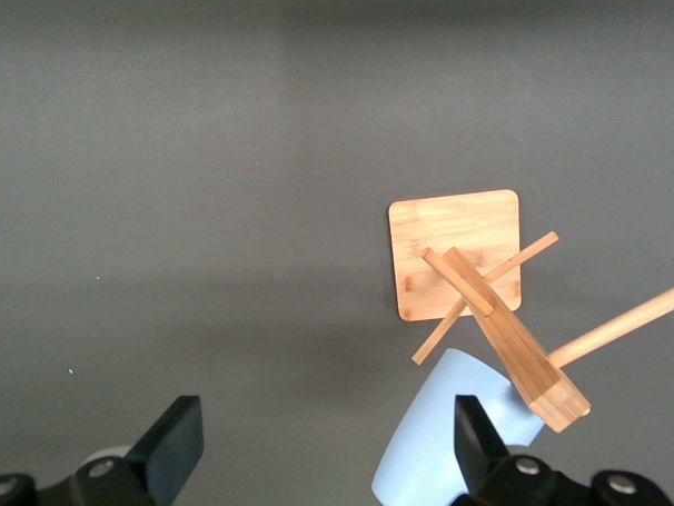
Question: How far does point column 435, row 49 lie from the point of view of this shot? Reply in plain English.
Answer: In camera coordinates, point column 435, row 49 has a depth of 51.2 cm.

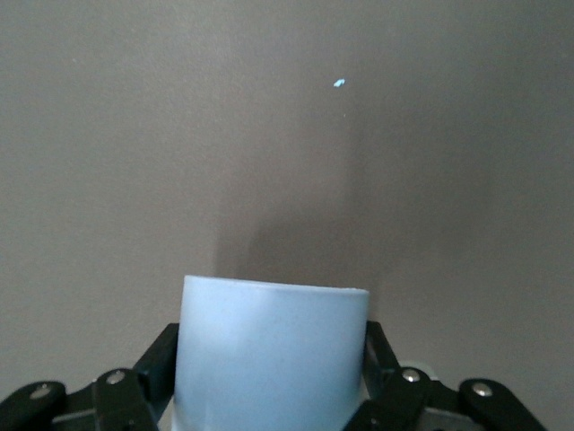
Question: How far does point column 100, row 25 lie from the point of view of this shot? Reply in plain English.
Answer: In camera coordinates, point column 100, row 25 has a depth of 21.8 cm.

